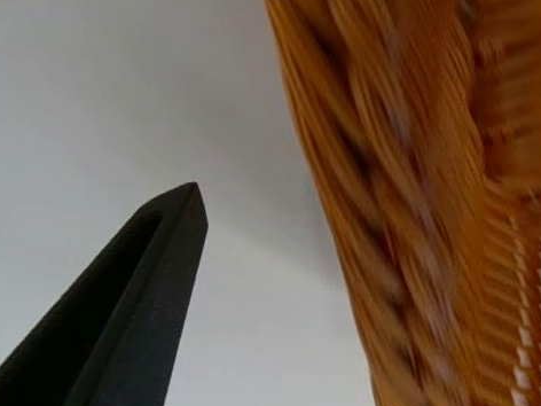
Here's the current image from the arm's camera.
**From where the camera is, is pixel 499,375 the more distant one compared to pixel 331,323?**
No.

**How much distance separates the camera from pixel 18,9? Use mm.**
176 mm.

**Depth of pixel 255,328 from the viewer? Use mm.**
232 mm.

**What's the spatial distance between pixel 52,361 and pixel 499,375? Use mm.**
103 mm.

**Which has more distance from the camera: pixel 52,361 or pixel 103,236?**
Pixel 103,236.

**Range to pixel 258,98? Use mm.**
189 mm.

